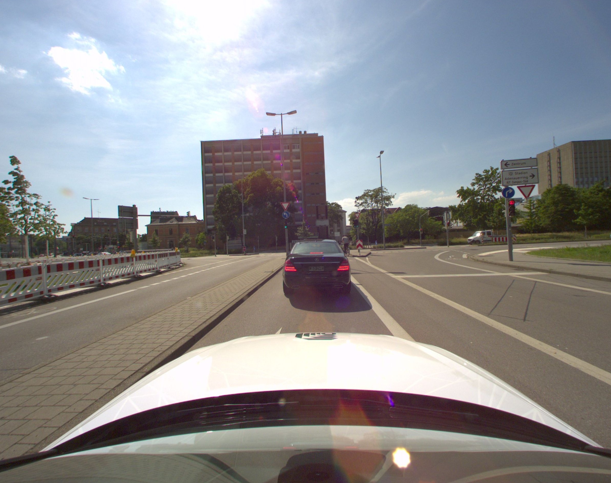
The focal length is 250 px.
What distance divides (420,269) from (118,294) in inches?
474

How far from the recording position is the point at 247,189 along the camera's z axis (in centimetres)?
6528

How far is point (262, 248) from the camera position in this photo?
6205 cm

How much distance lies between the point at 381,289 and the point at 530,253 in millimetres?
13420

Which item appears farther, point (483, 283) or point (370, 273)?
point (370, 273)

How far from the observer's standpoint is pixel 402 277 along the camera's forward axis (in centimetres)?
948

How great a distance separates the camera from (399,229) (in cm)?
5294

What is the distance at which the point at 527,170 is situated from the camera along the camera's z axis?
12.3 metres

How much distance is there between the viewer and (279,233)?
60.3 metres

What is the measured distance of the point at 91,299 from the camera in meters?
7.72

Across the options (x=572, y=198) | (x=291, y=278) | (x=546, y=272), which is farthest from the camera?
(x=572, y=198)

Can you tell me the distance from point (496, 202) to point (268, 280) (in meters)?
58.8

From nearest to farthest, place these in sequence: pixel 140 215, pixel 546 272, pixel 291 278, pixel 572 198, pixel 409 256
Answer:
pixel 291 278, pixel 546 272, pixel 409 256, pixel 140 215, pixel 572 198

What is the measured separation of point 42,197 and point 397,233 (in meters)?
59.6

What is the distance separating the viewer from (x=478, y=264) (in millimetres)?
12748

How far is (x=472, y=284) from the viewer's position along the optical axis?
25.3 feet

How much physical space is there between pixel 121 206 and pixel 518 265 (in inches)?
1295

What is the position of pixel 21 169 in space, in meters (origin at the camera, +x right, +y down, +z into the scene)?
(-13.20, -3.33, 11.93)

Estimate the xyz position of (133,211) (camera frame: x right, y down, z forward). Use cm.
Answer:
(-1818, -315, 2694)

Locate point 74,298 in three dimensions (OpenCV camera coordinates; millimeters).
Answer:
(-7424, 1805, 8269)

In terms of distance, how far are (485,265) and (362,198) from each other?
6230 centimetres

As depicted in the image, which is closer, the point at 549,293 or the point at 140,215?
the point at 549,293
